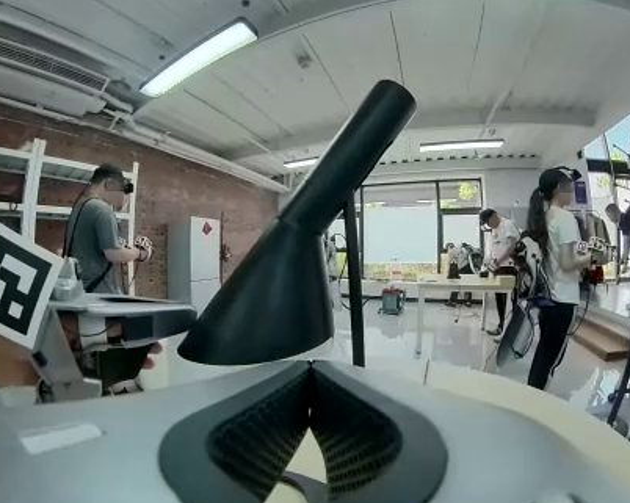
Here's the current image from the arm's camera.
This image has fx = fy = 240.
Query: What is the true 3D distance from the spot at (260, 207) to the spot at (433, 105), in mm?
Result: about 3321 millimeters
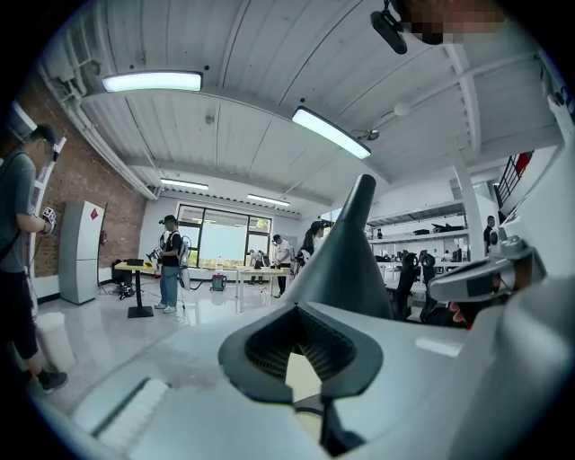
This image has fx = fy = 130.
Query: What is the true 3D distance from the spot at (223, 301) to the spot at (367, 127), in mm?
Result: about 3623 millimeters
